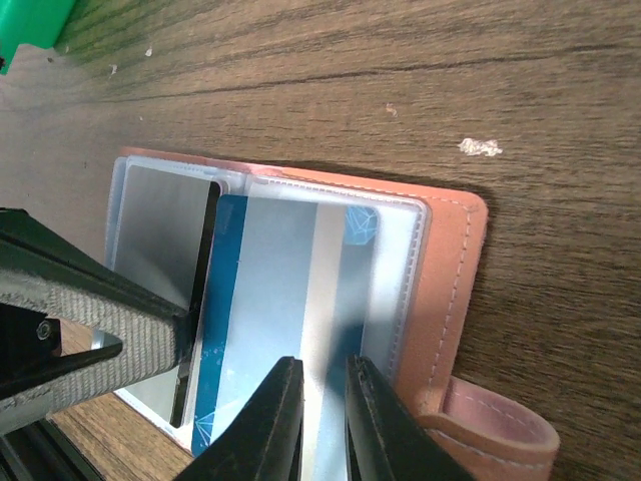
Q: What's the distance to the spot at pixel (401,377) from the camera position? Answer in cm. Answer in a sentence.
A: The camera is separated from the spot at pixel (401,377) by 9.2 cm.
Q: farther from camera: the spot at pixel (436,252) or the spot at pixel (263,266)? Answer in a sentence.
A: Of the spot at pixel (436,252) and the spot at pixel (263,266), the more distant from the viewpoint is the spot at pixel (263,266).
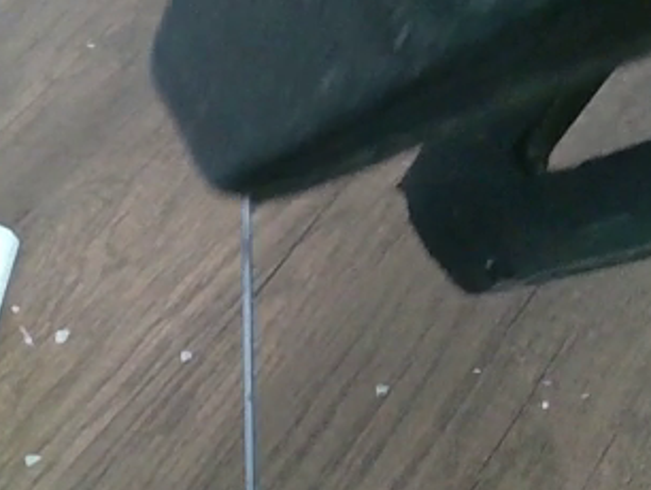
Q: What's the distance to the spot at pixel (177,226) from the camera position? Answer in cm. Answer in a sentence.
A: The camera is separated from the spot at pixel (177,226) by 40.0 cm.
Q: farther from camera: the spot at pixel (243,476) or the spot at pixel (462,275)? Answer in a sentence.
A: Of the spot at pixel (243,476) and the spot at pixel (462,275), the more distant from the viewpoint is the spot at pixel (243,476).
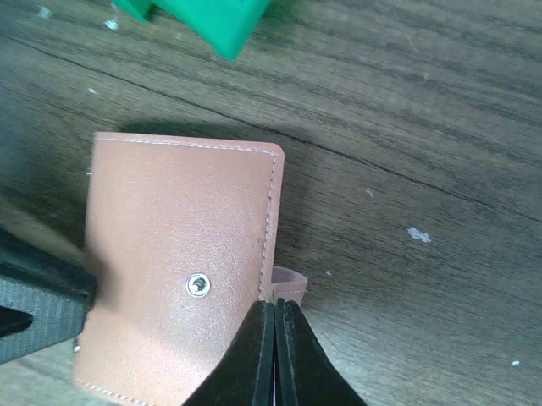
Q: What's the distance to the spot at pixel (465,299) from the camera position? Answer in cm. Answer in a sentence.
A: The camera is separated from the spot at pixel (465,299) by 12.9 cm.
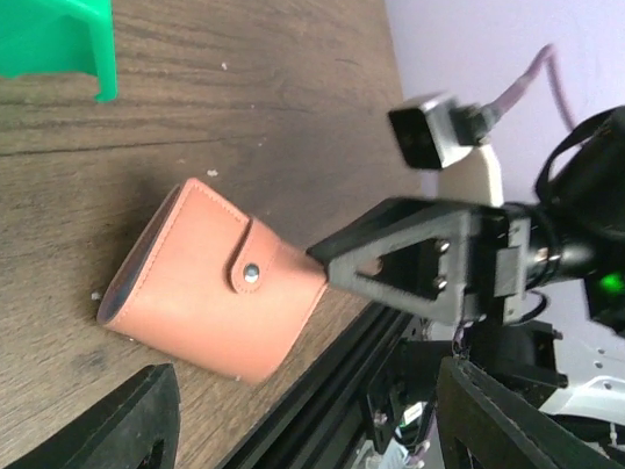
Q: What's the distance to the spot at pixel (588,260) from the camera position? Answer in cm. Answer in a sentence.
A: The camera is separated from the spot at pixel (588,260) by 29.4 cm.
